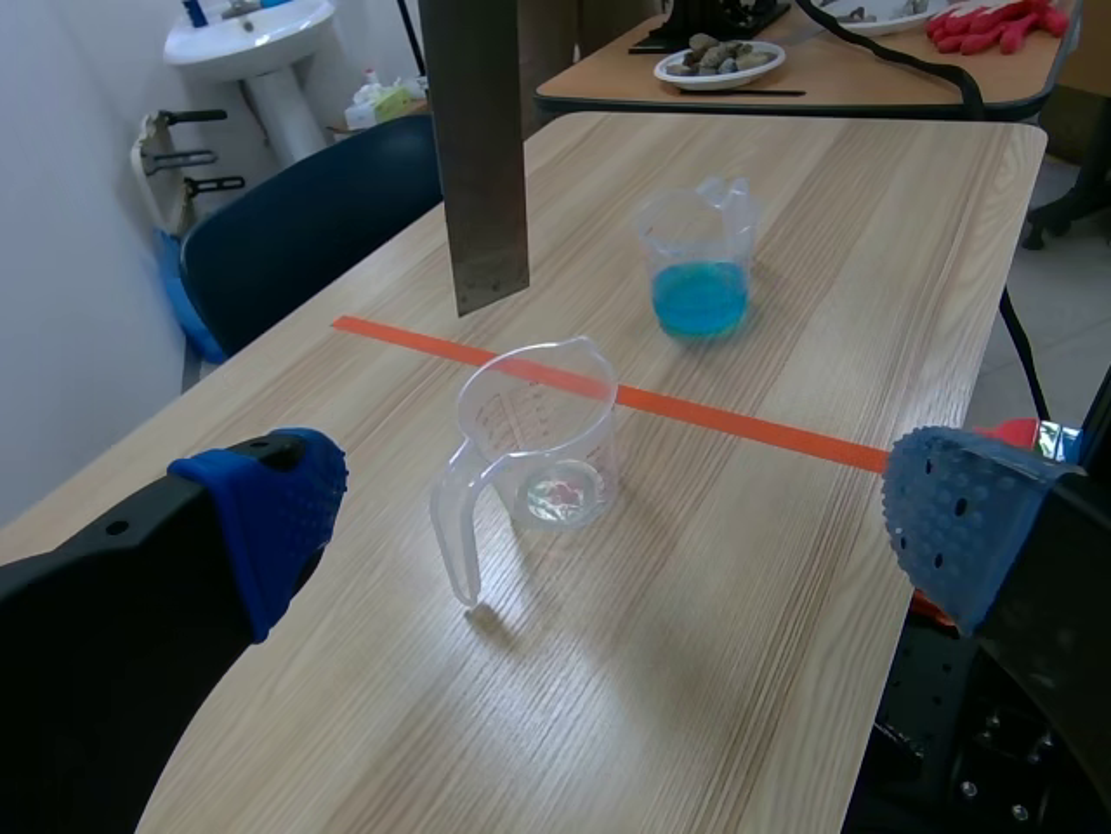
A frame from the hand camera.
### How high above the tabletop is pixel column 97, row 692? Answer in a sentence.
It's 267 mm up.

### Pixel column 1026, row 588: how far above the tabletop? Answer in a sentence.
It's 250 mm up.

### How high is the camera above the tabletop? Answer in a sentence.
It's 326 mm up.

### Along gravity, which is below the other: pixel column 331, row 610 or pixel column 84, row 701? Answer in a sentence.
It's pixel column 331, row 610.

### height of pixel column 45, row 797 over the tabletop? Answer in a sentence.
Its height is 265 mm.

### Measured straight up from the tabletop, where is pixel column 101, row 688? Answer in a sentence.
It's 267 mm up.

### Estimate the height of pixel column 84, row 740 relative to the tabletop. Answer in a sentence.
It's 264 mm up.

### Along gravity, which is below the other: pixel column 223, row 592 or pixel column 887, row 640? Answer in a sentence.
It's pixel column 887, row 640.

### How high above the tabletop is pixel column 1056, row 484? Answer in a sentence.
Its height is 261 mm.

